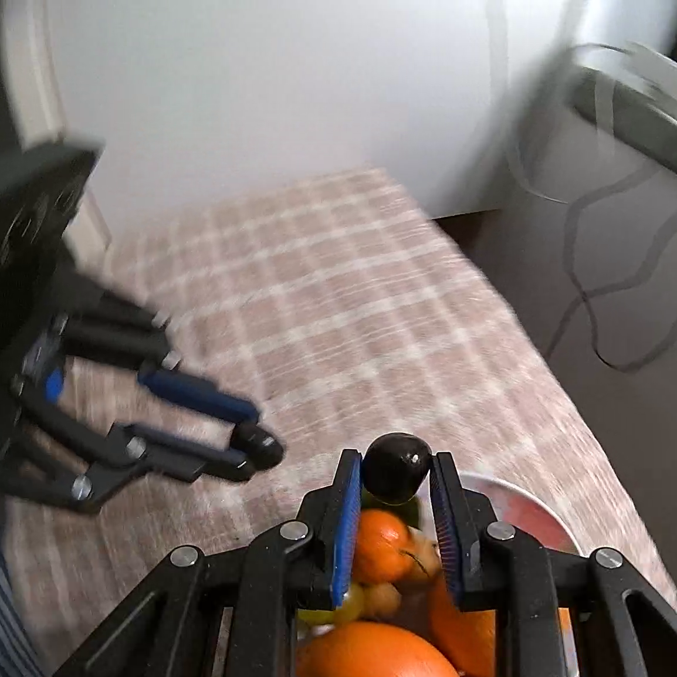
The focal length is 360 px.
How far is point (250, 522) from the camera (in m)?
0.192
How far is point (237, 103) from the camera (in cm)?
26.9
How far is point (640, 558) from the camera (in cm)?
20.0
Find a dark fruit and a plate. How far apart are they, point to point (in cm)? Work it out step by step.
Dark fruit: pixel (397, 459), depth ≈ 11.6 cm
Plate: pixel (514, 507), depth ≈ 18.6 cm
Gap in the image plane ≈ 8.3 cm
Depth gap = 18.6 - 11.6 = 7.0 cm
Distance = √(gap in the image plane² + depth gap²) = √(8.3² + 7.0²) = 10.9 cm
